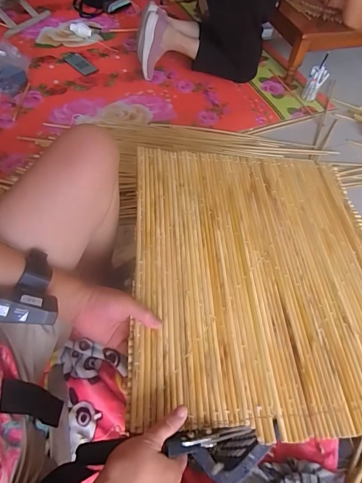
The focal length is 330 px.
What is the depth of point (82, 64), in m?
1.441
